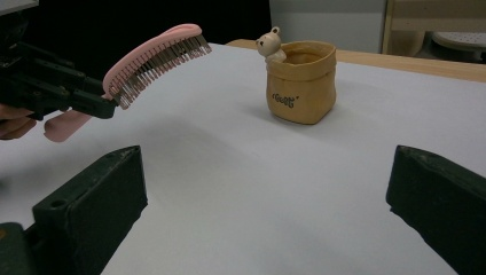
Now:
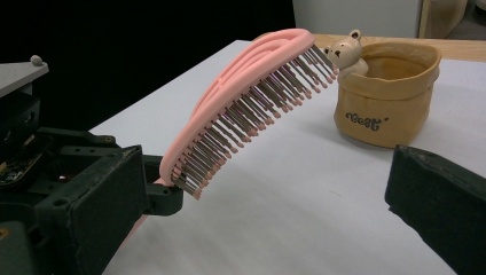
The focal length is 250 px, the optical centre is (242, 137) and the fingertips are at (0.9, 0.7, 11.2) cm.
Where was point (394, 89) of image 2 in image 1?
[299, 72]
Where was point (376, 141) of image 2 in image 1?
[294, 117]
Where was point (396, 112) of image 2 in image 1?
[303, 92]
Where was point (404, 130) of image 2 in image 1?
[311, 107]
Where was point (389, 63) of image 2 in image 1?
[308, 58]
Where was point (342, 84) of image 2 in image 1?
[268, 70]
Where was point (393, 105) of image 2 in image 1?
[301, 86]
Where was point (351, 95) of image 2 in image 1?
[274, 79]
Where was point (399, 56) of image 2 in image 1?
[314, 53]
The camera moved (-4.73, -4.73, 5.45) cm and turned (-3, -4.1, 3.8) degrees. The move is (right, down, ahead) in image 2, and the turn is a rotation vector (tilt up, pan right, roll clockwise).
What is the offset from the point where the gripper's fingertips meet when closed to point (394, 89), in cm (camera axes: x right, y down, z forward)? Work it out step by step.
Match in image 1: (299, 72)
Lens distortion: small
Without the rotation = (299, 72) rotated by (3, 4.1, -3.8) degrees = (314, 52)
Shift in x = 314 - 394 = -80 px
Pixels from centre = 314 - 242 = 72 px
Depth = (focal length · move right - pixels from centre · move ahead) / shift = (250 · (-4.73) - 72 · 5.45) / (-80) = (-1182.5 - 392.4) / (-80) = -1574.9 / (-80) = 19.7 cm
Right of the camera ≈ 12.2 cm
Down from the camera ≈ -3.7 cm
Offset = (right, down, depth) - fingertips = (12.2, -3.7, 19.7) - (0.9, 0.7, 11.2) = (11.3, -4.4, 8.5) cm
Between the fingers? no
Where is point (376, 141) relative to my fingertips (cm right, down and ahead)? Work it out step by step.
Match in image 1: (294, 117)
Lens distortion: small
Without the rotation = (294, 117) rotated by (3, 4.1, -3.8) degrees = (311, 99)
Shift in x = 311 - 376 = -65 px
Pixels from centre = 311 - 242 = 69 px
Depth = (focal length · move right - pixels from centre · move ahead) / shift = (250 · (-4.73) - 69 · 5.45) / (-65) = (-1182.5 - 376.05) / (-65) = -1558.55 / (-65) = 24.0 cm
Right of the camera = (x - centre x) · depth / focal length = (376 - 242) · 24.0 / 250 = 12.9 cm
Down from the camera = (y - centre y) · depth / focal length = (141 - 137) · 24.0 / 250 = 0.4 cm
Offset = (right, down, depth) - fingertips = (12.9, 0.4, 24.0) - (0.9, 0.7, 11.2) = (12.0, -0.3, 12.8) cm
Between the fingers? no
